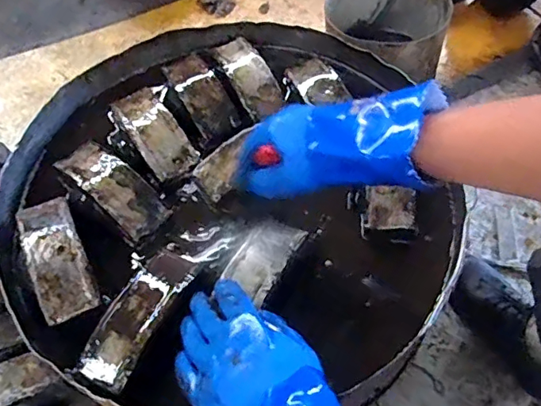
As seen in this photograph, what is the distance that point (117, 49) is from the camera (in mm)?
1391

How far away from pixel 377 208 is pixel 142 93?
0.376 m

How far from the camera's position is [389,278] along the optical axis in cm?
70.5

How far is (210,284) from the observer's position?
0.610 m

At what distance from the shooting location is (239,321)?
0.470 meters

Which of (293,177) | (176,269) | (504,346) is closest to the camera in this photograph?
(293,177)

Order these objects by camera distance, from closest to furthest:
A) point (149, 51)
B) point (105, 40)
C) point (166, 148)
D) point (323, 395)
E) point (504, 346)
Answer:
point (323, 395) → point (166, 148) → point (149, 51) → point (504, 346) → point (105, 40)

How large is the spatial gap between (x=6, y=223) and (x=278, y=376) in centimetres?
40.5

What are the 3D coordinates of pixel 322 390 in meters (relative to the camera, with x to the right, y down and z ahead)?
(0.044, 0.157, 0.426)

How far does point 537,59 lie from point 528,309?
0.707 metres

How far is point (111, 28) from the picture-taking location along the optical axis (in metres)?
1.420

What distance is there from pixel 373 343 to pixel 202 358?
0.987ft

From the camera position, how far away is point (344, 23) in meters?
1.332

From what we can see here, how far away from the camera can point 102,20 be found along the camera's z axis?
4.863 ft

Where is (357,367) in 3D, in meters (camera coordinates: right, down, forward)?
(0.120, 0.225, 0.693)

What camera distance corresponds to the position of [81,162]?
673 millimetres

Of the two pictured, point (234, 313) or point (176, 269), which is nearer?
point (234, 313)

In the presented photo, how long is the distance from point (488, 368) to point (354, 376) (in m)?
0.318

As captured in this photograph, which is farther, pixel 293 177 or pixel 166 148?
pixel 166 148

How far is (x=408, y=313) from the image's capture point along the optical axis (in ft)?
2.293

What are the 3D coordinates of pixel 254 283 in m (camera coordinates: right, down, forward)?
(-0.017, 0.088, 0.559)

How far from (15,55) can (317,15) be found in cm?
81.8

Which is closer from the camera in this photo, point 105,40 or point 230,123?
point 230,123
